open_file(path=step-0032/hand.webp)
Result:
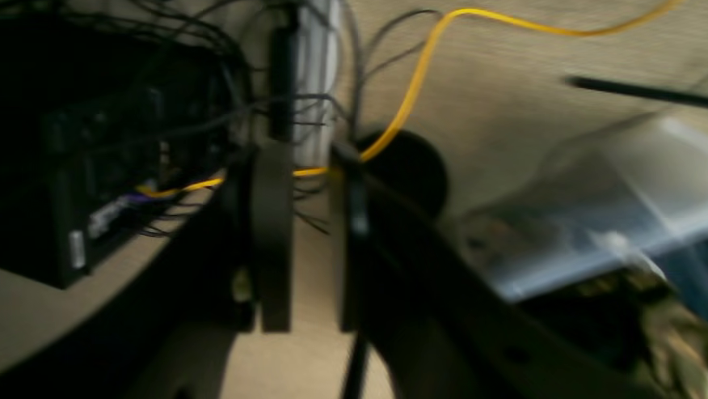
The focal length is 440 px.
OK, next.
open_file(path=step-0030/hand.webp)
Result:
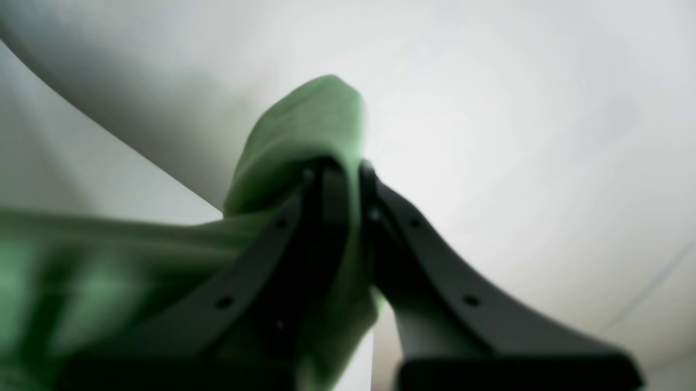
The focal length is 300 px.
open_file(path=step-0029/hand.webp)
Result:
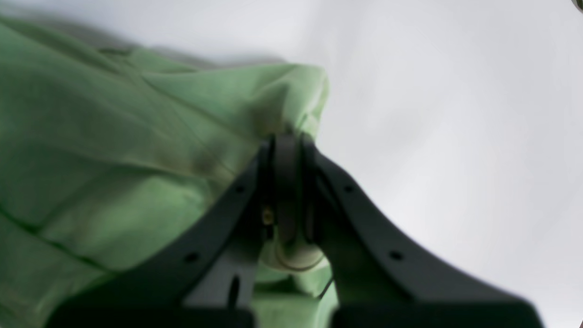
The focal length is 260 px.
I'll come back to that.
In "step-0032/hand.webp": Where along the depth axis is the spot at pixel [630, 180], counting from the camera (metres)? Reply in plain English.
I'd say 0.712 meters.

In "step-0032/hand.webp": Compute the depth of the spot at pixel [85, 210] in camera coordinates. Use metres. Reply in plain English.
0.500 meters.

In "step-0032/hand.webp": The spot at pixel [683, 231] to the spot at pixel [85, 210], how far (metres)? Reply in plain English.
About 0.704 meters.

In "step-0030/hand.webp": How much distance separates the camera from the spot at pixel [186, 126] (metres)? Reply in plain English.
About 0.544 meters.

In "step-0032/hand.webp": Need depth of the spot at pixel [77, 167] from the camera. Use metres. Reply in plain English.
Roughly 0.470 meters.

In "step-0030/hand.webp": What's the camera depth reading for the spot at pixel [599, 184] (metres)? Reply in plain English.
I'd estimate 0.512 meters.

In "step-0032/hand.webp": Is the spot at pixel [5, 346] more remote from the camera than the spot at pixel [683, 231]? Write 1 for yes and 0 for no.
1

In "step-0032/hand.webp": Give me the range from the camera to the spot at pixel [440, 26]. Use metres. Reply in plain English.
Roughly 0.759 meters from the viewpoint.

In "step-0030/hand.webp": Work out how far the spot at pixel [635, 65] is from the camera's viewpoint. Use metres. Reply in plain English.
0.390 meters from the camera.

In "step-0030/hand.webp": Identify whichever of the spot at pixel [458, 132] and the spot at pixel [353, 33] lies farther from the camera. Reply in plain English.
I'd go with the spot at pixel [458, 132].

